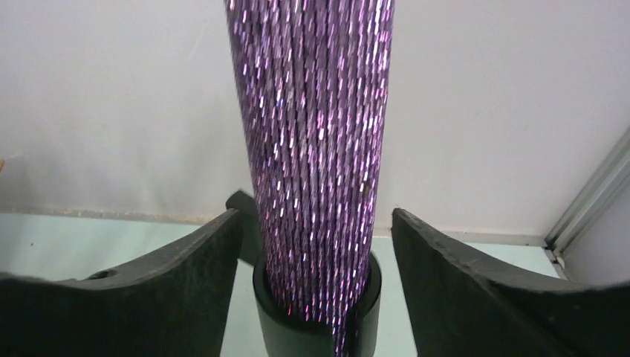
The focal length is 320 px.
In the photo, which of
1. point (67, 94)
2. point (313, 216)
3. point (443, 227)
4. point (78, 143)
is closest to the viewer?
point (313, 216)

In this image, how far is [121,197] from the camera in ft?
1.897

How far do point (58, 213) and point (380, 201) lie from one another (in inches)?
23.34

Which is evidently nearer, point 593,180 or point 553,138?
point 553,138

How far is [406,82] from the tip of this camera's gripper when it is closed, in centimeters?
33.1

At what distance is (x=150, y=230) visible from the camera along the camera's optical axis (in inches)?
21.89

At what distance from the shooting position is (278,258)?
100 millimetres

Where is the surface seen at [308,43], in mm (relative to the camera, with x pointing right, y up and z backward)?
(-2, 28, -65)

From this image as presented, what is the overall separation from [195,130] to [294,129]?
449 mm

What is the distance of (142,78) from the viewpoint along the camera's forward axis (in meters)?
0.432

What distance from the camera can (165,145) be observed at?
19.70 inches

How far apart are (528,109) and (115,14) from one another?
55.1 cm

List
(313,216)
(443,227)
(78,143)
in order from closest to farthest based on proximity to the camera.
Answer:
(313,216) < (78,143) < (443,227)

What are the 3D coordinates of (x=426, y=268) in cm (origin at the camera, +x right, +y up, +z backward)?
(3.6, -2.9, -10.5)

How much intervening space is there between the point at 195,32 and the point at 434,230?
0.393 m

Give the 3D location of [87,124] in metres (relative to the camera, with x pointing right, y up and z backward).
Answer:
(-0.351, 0.084, -0.483)

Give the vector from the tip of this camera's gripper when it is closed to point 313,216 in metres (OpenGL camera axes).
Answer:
(-0.001, 0.007, 0.062)

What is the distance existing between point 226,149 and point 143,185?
0.181m

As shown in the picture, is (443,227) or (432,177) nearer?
(432,177)

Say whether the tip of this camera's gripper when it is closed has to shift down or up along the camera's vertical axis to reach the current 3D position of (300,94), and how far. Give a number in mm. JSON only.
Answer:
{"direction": "up", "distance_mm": 36}

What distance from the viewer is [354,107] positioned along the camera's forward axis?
2.87 inches

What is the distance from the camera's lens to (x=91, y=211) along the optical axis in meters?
0.596

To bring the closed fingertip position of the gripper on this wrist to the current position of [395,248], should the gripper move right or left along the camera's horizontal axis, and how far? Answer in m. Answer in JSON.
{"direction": "right", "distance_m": 0.036}

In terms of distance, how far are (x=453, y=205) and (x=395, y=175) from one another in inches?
5.01

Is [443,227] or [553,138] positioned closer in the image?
[553,138]

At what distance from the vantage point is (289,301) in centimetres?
10.7

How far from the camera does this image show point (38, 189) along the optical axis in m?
0.572
